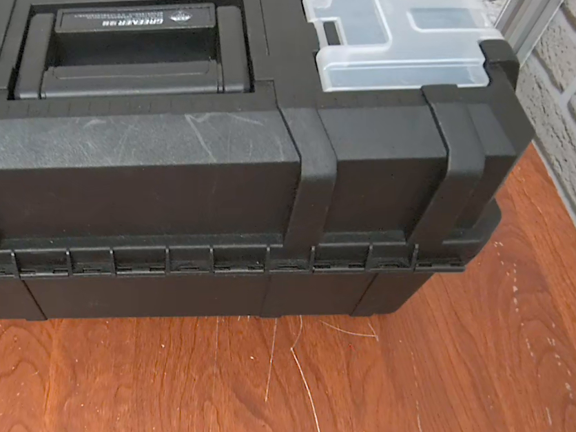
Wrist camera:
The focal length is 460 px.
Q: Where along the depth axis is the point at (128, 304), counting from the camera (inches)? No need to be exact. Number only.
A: 13
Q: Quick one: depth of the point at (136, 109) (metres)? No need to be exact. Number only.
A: 0.22
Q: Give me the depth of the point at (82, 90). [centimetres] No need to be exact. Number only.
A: 22
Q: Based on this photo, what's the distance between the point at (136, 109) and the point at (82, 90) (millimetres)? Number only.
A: 31
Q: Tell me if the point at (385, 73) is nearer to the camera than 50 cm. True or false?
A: true
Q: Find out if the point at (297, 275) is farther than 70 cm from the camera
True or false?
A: false
